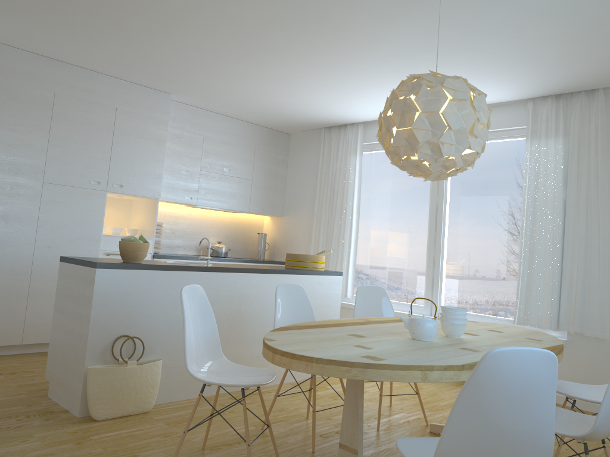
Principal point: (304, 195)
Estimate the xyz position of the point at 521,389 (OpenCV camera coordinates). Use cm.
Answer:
(65, 58, 157)

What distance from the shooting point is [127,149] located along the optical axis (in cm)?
540

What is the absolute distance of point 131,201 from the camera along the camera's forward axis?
238 inches

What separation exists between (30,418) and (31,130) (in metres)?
2.62

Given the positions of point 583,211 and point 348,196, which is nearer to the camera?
point 583,211

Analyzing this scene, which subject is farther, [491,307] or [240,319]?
[491,307]

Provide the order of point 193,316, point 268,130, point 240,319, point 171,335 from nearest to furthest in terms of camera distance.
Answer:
point 193,316
point 171,335
point 240,319
point 268,130

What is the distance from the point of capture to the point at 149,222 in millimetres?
5707

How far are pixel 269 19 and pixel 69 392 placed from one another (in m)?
2.80

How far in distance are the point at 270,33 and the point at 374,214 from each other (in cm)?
295

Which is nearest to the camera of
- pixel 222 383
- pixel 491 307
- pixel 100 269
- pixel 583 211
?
pixel 222 383

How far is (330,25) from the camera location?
3.68 m

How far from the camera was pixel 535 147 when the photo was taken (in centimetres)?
489

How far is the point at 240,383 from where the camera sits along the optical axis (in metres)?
2.59

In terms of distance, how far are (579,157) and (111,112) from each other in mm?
4406

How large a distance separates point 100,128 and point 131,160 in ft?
1.47

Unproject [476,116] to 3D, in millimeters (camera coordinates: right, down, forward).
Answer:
(906, -418, 2790)

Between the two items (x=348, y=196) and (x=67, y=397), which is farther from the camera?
(x=348, y=196)

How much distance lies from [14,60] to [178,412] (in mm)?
3358

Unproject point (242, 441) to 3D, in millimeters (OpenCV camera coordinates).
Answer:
(-361, 1430, 3055)

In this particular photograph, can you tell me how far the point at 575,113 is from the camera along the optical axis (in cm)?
466

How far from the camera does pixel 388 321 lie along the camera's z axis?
3.32 metres

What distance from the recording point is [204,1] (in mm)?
3471
